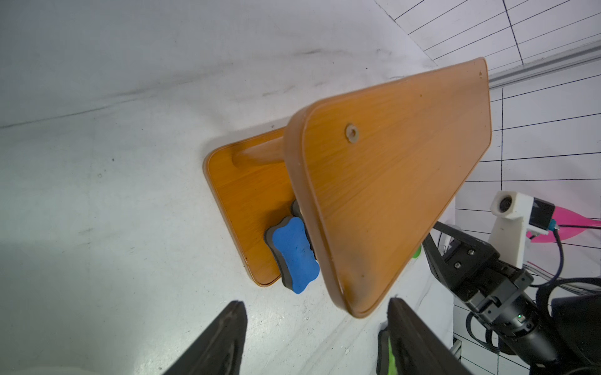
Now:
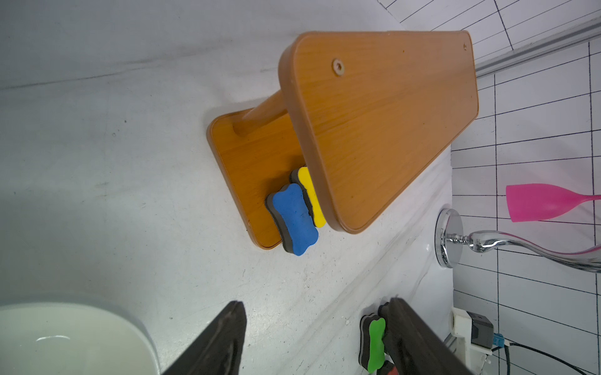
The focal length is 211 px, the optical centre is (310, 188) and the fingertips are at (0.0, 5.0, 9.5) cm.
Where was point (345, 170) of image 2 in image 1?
[355, 248]
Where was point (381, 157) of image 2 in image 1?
[394, 221]
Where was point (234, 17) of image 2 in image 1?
[236, 39]
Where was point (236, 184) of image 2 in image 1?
[233, 220]
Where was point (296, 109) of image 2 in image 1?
[303, 193]
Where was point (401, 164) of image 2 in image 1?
[415, 222]
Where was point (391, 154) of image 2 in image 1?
[404, 214]
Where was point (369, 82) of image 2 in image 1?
[384, 140]
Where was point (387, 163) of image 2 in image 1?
[400, 225]
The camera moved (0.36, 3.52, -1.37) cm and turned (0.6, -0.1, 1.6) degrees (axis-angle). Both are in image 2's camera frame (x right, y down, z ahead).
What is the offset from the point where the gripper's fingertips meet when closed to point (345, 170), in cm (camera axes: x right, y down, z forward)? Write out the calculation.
Match in image 1: (355, 248)
Lens distortion: small
Corrected for the turn = (355, 248) rotated by (-0.6, 0.1, -1.6) degrees = (357, 249)
Disparity in y = 249 - 170 = 79 px
Pixels from centre = 249 - 188 = 61 px
Depth = (focal length * move down - pixels from centre * move ahead) / disparity = (211 * 3.52 - 61 * (-1.37)) / 79 = (742.72 - (-83.57)) / 79 = 826.29 / 79 = 10.5 cm
Right of the camera = (x - centre x) * depth / focal length = (345 - 310) * 10.5 / 211 = 1.7 cm
Down from the camera = (y - centre y) * depth / focal length = (170 - 188) * 10.5 / 211 = -0.9 cm
Offset = (right, down, depth) - fingertips = (1.7, -0.9, 10.5) - (0.0, 5.0, 9.5) = (1.7, -5.9, 1.0) cm
Between the fingers? no
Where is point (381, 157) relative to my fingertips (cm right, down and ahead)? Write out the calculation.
Match in image 1: (394, 221)
Lens distortion: small
Corrected for the turn = (394, 221) rotated by (-0.6, 0.1, -1.6) degrees = (395, 221)
Disparity in y = 221 - 157 = 64 px
Pixels from centre = 221 - 188 = 33 px
Depth = (focal length * move down - pixels from centre * move ahead) / disparity = (211 * 3.52 - 33 * (-1.37)) / 64 = (742.72 - (-45.21)) / 64 = 787.93 / 64 = 12.3 cm
Right of the camera = (x - centre x) * depth / focal length = (381 - 310) * 12.3 / 211 = 4.1 cm
Down from the camera = (y - centre y) * depth / focal length = (157 - 188) * 12.3 / 211 = -1.8 cm
Offset = (right, down, depth) - fingertips = (4.1, -1.8, 12.3) - (0.0, 5.0, 9.5) = (4.1, -6.8, 2.8) cm
Between the fingers? no
